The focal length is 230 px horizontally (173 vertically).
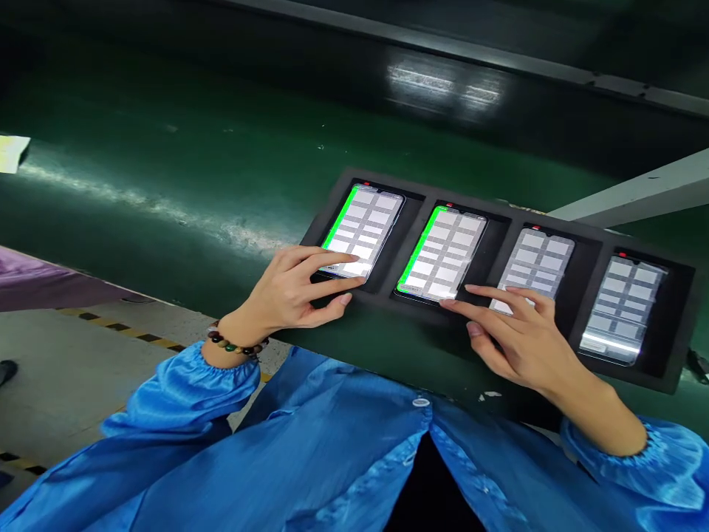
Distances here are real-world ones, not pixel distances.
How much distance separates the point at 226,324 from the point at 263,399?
11.13 inches

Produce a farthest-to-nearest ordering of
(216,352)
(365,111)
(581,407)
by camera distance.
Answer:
(365,111), (216,352), (581,407)

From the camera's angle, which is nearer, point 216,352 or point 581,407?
point 581,407

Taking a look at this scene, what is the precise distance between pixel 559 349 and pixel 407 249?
202mm

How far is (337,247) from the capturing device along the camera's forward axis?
1.001 feet

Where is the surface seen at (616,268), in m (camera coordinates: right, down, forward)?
(0.332, 0.004, 0.260)

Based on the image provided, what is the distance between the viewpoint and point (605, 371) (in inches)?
9.89

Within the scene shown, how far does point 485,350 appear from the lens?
0.214m

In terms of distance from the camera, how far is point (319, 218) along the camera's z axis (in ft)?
0.984

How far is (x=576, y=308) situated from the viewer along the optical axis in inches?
10.02

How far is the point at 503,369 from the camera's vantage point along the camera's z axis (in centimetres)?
21.2

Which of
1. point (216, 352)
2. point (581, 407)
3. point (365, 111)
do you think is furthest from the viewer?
point (365, 111)

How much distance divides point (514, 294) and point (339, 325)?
0.701 feet

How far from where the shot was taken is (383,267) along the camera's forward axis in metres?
0.305

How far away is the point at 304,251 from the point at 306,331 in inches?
6.31

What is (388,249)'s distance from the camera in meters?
0.304

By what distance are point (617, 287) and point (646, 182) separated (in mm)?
167

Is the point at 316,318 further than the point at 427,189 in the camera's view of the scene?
No

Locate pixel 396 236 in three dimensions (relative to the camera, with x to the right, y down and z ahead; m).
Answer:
(0.058, -0.054, 0.306)

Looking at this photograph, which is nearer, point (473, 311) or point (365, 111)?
point (473, 311)

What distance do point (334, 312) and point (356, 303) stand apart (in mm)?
45

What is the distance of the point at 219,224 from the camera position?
0.381 meters

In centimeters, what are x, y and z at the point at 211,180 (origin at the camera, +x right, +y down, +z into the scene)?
(-23.2, -18.7, 39.9)
